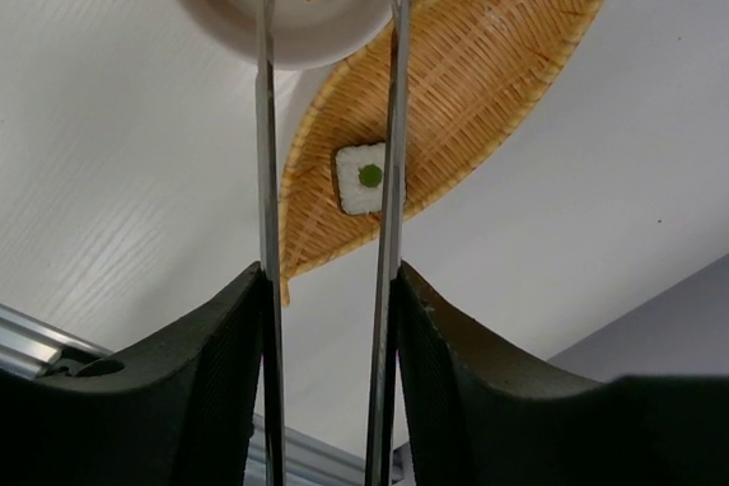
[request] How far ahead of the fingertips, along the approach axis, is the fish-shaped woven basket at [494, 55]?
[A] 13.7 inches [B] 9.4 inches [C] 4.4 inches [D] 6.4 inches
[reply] [D]
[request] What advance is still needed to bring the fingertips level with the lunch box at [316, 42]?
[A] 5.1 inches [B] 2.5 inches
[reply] [A]
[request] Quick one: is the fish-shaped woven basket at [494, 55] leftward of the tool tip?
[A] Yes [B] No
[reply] [B]
